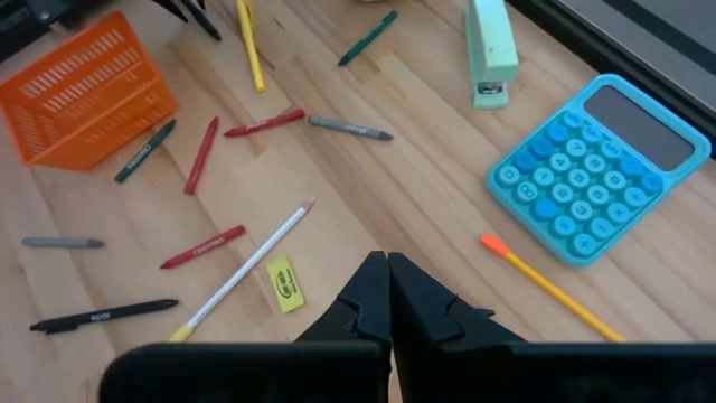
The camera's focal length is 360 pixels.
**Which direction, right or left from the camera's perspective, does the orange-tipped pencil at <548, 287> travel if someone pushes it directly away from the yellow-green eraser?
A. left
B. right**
B.

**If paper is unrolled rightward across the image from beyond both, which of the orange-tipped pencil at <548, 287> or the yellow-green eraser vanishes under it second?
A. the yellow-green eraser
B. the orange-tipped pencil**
B.

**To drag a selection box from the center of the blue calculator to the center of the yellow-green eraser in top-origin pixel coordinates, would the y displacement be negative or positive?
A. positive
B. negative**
A.

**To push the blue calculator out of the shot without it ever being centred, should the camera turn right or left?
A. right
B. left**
B.

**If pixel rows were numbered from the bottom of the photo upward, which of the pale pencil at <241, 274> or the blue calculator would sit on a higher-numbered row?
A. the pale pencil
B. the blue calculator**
B.

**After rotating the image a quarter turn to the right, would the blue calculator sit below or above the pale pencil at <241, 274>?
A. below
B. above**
A.

